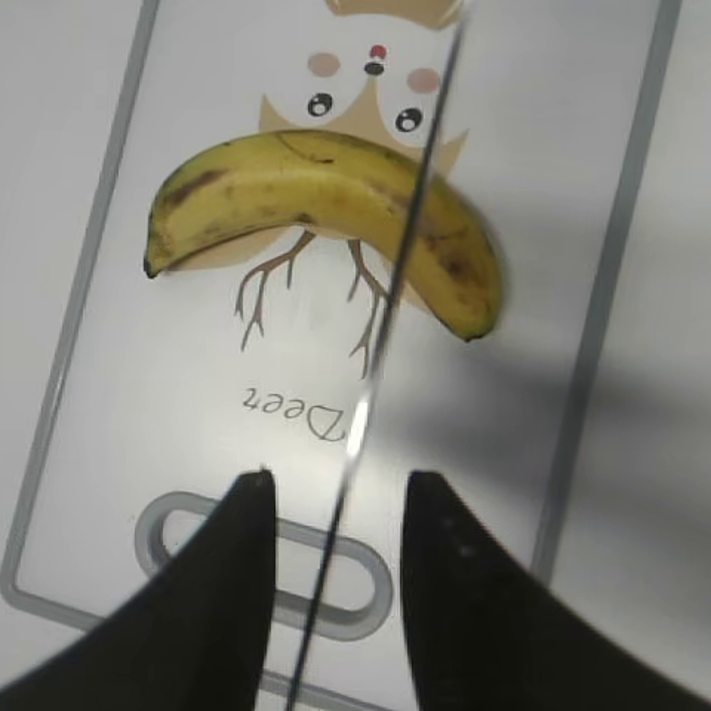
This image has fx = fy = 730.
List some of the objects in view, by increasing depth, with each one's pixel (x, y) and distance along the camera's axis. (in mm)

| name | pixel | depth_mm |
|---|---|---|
| yellow banana | [347, 185] | 264 |
| white cutting board | [162, 396] | 308 |

